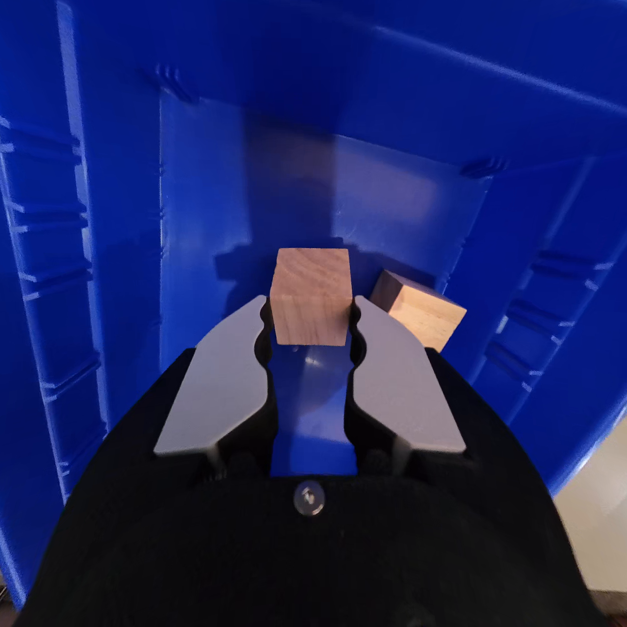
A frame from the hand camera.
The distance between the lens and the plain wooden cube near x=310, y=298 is 11.8 cm.
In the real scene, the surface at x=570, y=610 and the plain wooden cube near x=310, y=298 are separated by 10.2 cm, point to point.
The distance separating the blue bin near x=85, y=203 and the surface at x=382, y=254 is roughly 14.8 cm.
